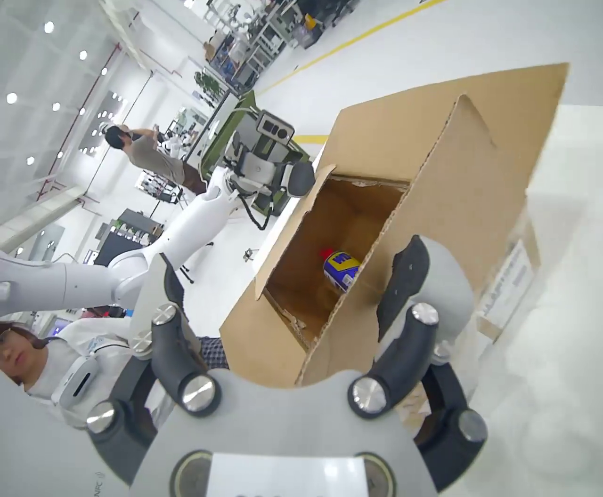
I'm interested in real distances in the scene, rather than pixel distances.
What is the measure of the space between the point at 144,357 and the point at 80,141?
7004 millimetres

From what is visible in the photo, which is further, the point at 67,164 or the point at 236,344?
the point at 67,164

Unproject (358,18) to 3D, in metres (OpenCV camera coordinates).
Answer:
(0.971, -3.035, 2.838)

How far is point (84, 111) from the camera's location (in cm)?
470.8

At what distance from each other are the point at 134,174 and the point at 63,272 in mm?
5790

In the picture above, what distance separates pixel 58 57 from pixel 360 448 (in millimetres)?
6372

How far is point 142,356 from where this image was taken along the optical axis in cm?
7.5

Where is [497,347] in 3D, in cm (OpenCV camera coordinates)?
(25.6, 13.0, 25.2)

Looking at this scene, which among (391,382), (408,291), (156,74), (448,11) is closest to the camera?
(391,382)

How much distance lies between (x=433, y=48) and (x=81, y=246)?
22.145 ft

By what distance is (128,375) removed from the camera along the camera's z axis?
0.07 meters

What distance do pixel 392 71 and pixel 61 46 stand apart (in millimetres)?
5561

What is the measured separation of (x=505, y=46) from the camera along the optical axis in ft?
3.44

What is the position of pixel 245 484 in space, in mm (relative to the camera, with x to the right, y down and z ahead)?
(-8, 49, 42)

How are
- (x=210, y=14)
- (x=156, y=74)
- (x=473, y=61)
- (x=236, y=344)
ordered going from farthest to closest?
(x=156, y=74) → (x=210, y=14) → (x=473, y=61) → (x=236, y=344)

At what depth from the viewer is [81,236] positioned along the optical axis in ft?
15.98

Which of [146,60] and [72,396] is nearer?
[72,396]

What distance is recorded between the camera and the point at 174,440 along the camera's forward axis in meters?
0.05

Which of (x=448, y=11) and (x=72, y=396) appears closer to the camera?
(x=72, y=396)

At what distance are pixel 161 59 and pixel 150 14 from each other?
90.5 centimetres

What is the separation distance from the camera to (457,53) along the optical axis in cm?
129.6

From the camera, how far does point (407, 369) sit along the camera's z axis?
61 millimetres

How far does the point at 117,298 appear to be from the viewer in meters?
0.46
